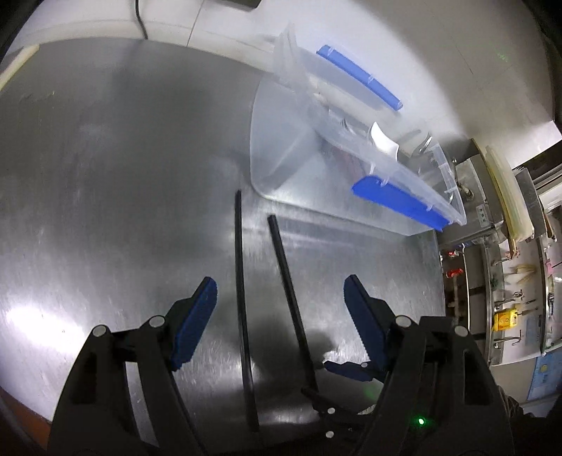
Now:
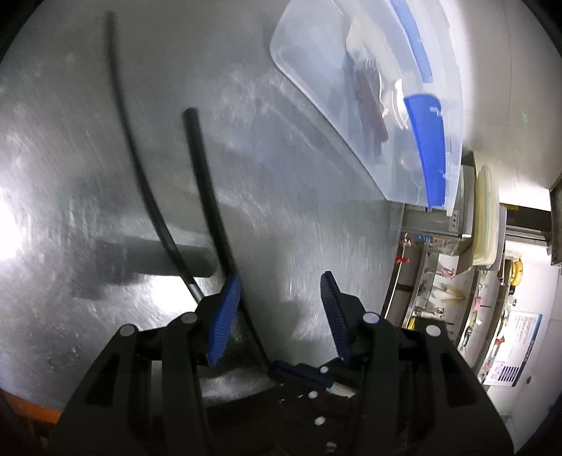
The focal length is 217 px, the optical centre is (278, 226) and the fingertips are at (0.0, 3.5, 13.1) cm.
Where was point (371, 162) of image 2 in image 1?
[372, 220]
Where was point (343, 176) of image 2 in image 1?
[352, 246]
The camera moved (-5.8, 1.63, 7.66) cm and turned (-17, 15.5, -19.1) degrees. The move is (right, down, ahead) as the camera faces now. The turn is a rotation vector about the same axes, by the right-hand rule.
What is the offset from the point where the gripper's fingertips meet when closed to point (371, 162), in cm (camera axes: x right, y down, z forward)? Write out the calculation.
Match in image 1: (372, 220)
Lens distortion: noticeable, but triangulation still works here
Corrected for the turn = (372, 220) rotated by (17, -15.5, 19.1) degrees = (318, 178)
Shift in x = 318 - 371 = -53 px
Pixels from centre = 318 - 278 = 40 px
Depth = (focal length · move right - pixels from centre · move ahead) / shift = (217 · (-5.8) - 40 · 7.66) / (-53) = (-1258.6 - 306.4) / (-53) = -1565 / (-53) = 29.5 cm
Right of the camera ≈ 13.9 cm
Down from the camera ≈ -9.7 cm
Offset = (right, down, depth) - fingertips = (13.9, -9.7, 29.5) - (0.0, 3.5, 13.1) = (13.9, -13.2, 16.4) cm
Between the fingers? no
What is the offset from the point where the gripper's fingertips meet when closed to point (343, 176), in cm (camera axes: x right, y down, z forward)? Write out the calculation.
Match in image 1: (352, 246)
Lens distortion: small
Corrected for the turn = (352, 246) rotated by (17, -15.5, 19.1) degrees = (292, 195)
Shift in x = 292 - 343 = -51 px
Pixels from centre = 292 - 278 = 14 px
Depth = (focal length · move right - pixels from centre · move ahead) / shift = (217 · (-5.8) - 14 · 7.66) / (-51) = (-1258.6 - 107.24) / (-51) = -1365.84 / (-51) = 26.8 cm
Right of the camera ≈ 8.4 cm
Down from the camera ≈ -6.5 cm
Offset = (right, down, depth) - fingertips = (8.4, -6.5, 26.8) - (0.0, 3.5, 13.1) = (8.4, -10.0, 13.7) cm
Between the fingers? no
